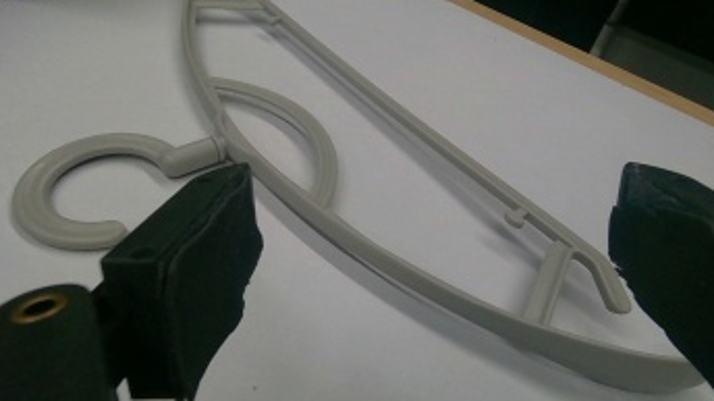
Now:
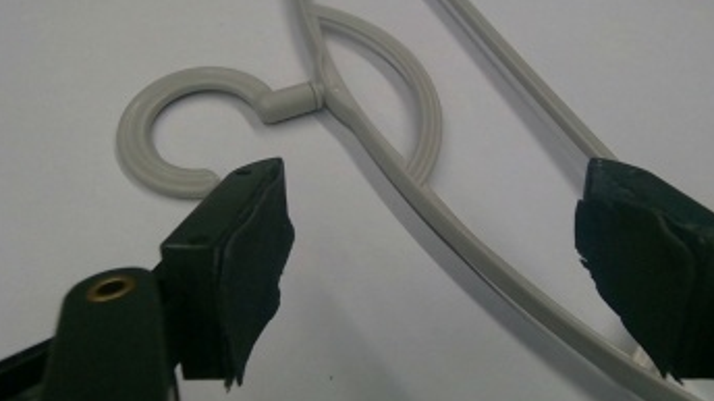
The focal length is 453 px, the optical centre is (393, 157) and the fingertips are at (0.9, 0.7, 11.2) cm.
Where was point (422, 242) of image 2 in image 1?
[329, 258]
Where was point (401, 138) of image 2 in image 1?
[302, 177]
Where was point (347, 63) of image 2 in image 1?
[245, 122]
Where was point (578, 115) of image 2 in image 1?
[459, 148]
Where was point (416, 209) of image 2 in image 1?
[320, 231]
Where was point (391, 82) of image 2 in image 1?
[287, 135]
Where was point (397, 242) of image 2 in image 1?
[307, 260]
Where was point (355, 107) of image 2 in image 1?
[256, 153]
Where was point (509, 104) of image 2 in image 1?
[397, 144]
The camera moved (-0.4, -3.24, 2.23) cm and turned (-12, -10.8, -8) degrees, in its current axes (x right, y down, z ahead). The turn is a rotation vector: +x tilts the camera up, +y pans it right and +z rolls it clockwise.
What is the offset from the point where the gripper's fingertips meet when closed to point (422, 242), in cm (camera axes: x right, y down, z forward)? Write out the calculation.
In image 1: (329, 258)
Lens distortion: small
With the camera's turn undone = (329, 258) rotated by (12, 10.8, 8) degrees = (409, 157)
Parallax in y = 157 − 242 = -85 px
Pixels from centre = 157 − 157 = 0 px
Depth = (focal length × move down − pixels from centre × move ahead) ÷ parallax = (453 × (-3.24) − 0 × 2.23) ÷ (-85) = (-1467.72 − 0) ÷ (-85) = -1467.72 ÷ (-85) = 17.3 cm
Right of the camera = (x − centre x) × depth ÷ focal length = (422 − 393) × 17.3 ÷ 453 = 1.1 cm
Down from the camera = (y − centre y) × depth ÷ focal length = (242 − 157) × 17.3 ÷ 453 = 3.2 cm
Offset = (right, down, depth) − fingertips = (1.1, 3.2, 17.3) − (0.9, 0.7, 11.2) = (0.2, 2.5, 6.1) cm
Is that point where the fingertips would close? no
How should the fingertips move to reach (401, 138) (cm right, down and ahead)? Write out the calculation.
In image 1: (302, 177)
Lens distortion: small
With the camera's turn undone = (302, 177) rotated by (12, 10.8, 8) degrees = (393, 75)
Parallax in y = 75 − 138 = -63 px
Pixels from centre = 75 − 157 = -82 px
Depth = (focal length × move down − pixels from centre × move ahead) ÷ parallax = (453 × (-3.24) − (-82) × 2.23) ÷ (-63) = (-1467.72 − (-182.86)) ÷ (-63) = -1284.86 ÷ (-63) = 20.4 cm
Right of the camera = (x − centre x) × depth ÷ focal length = (401 − 393) × 20.4 ÷ 453 = 0.4 cm
Down from the camera = (y − centre y) × depth ÷ focal length = (138 − 157) × 20.4 ÷ 453 = -0.9 cm
Offset = (right, down, depth) − fingertips = (0.4, -0.9, 20.4) − (0.9, 0.7, 11.2) = (-0.5, -1.6, 9.2) cm
Is that point where the fingertips would close? no
